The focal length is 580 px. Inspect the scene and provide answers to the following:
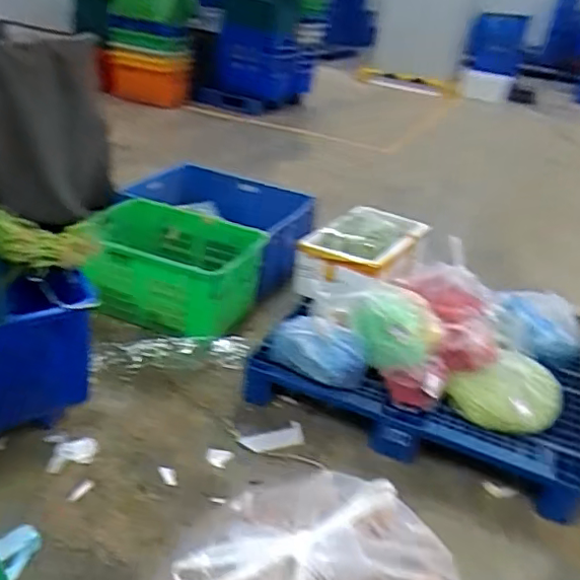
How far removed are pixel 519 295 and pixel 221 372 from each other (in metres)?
1.226

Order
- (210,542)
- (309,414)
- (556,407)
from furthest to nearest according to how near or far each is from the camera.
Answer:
(309,414) → (556,407) → (210,542)

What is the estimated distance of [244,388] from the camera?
6.960 feet

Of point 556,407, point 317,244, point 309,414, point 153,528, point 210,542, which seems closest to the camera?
point 210,542

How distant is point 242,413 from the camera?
2084mm

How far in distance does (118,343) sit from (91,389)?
209mm

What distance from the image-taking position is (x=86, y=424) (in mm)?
2012

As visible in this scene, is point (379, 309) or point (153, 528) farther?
point (379, 309)

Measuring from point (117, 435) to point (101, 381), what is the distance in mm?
361

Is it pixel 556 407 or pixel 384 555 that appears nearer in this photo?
pixel 384 555

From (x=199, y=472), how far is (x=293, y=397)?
420 millimetres

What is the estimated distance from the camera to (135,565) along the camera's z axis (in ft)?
4.943

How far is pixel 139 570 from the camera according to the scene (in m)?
1.503

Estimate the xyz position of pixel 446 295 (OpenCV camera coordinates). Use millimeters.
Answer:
(556, 20, 2049)

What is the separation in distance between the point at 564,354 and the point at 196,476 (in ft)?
4.450

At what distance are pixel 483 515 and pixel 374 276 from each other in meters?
0.931

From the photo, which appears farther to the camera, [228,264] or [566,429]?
[228,264]

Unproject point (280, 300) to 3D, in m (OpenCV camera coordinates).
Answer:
(-0.041, 0.045, 2.448)

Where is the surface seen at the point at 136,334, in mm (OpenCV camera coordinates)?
(-601, 173, 2262)

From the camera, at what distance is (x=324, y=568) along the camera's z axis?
57.9cm

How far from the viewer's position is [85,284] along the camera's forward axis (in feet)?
5.650

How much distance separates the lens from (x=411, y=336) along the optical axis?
72.12 inches

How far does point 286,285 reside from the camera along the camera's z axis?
243.9cm
